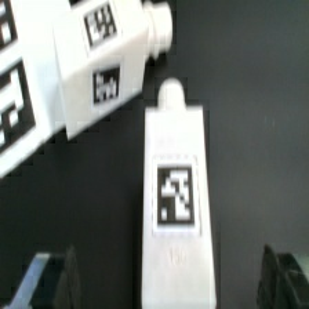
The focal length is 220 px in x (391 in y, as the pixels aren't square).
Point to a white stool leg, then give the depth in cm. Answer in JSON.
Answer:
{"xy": [173, 193], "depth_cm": 11.8}

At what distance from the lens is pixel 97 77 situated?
15.6 cm

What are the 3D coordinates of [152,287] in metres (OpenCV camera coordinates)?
(-0.002, 0.037, 0.105)

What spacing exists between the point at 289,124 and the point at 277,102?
1.3 centimetres

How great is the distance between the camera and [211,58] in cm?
18.8

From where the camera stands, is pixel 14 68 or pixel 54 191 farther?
pixel 14 68

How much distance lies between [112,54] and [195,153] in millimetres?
72

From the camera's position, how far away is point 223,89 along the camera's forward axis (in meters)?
0.179

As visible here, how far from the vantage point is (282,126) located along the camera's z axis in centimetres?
16.7

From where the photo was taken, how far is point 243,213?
0.489 feet

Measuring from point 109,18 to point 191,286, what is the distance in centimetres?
11.7

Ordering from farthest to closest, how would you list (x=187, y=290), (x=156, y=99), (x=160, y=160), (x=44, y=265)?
1. (x=156, y=99)
2. (x=160, y=160)
3. (x=187, y=290)
4. (x=44, y=265)

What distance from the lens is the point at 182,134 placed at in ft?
0.420

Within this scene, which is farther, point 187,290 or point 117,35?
point 117,35

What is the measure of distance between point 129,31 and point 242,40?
103 mm

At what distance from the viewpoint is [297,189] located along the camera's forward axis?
15.3 cm

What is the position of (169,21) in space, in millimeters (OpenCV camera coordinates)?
(10, -60, 177)

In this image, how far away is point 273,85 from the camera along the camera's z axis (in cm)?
17.8
